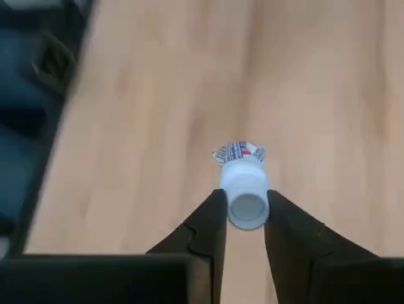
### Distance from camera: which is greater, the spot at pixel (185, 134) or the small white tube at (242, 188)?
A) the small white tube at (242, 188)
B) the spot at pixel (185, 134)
B)

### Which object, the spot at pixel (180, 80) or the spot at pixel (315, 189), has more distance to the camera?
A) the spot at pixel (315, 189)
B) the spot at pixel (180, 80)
B)

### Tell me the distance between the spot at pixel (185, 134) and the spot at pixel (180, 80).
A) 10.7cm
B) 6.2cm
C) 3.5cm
B)

